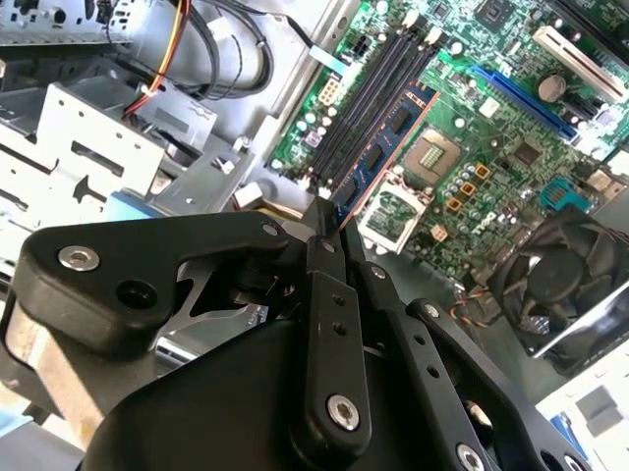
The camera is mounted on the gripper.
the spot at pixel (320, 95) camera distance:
12.2 inches.
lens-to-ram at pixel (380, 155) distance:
5.5 inches.
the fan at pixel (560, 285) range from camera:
10.6 inches.
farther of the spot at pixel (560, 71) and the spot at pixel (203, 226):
The spot at pixel (560, 71).
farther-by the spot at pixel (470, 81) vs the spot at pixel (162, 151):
4.2 inches.
